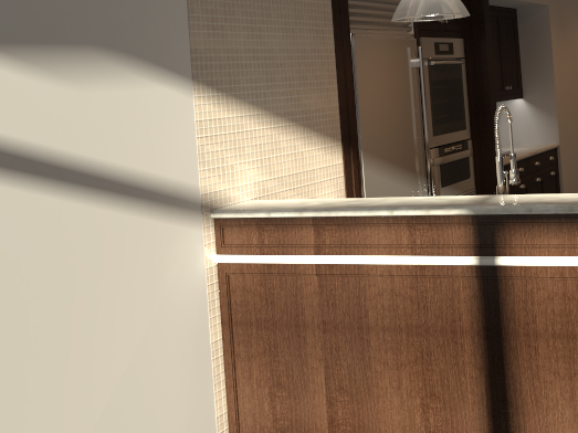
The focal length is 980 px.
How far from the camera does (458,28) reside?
6591 millimetres

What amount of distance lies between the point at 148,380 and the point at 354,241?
0.91 metres

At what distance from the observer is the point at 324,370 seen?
398 centimetres

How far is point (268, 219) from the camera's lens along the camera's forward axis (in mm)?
3995

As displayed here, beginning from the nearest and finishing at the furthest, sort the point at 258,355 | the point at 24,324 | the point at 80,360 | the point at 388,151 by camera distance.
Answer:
the point at 24,324, the point at 80,360, the point at 258,355, the point at 388,151

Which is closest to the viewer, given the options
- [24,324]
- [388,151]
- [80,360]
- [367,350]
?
[24,324]

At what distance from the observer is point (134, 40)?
3.68m

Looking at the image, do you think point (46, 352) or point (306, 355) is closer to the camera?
point (46, 352)

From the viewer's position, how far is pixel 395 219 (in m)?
3.71

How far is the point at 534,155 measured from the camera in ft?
26.1

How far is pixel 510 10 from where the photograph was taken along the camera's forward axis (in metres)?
8.44

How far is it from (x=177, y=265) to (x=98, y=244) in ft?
1.49

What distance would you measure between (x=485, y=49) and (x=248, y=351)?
11.6ft

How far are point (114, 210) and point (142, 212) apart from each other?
15 cm

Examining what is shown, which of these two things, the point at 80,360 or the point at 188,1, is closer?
the point at 80,360

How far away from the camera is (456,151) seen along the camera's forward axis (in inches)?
255

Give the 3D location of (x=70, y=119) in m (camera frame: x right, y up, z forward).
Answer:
(-0.74, 0.33, 3.41)

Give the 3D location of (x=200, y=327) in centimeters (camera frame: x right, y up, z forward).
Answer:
(-35, -43, 407)

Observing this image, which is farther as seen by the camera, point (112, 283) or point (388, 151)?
point (388, 151)

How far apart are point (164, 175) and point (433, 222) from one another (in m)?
1.05

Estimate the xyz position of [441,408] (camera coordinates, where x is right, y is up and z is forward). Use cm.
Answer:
(57, -71, 374)

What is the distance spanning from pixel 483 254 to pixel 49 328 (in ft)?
4.92

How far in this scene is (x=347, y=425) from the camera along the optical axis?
13.0 feet
